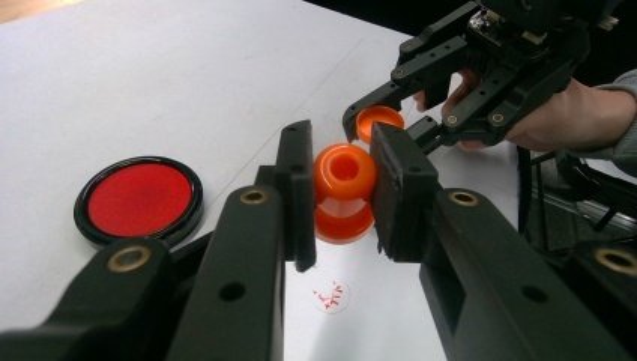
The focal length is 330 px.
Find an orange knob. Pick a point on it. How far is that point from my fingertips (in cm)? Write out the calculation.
Where the fingertips would meet: at (332, 166), depth ≈ 10.8 cm
Orange knob: at (343, 164), depth ≈ 9.8 cm
Ahead = object depth - fingertip depth = 9.8 - 10.8 = -1.0 cm
Right of the fingertips ≈ 0.3 cm
Down from the fingertips ≈ 0.0 cm
Total distance = sqrt(ahead^2 + right^2 + down^2) = sqrt((-1.0)^2 + 0.3^2 + 0.0^2) = 1.0 cm
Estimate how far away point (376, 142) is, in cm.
9.9
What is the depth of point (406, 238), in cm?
8.4
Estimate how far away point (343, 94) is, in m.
0.325
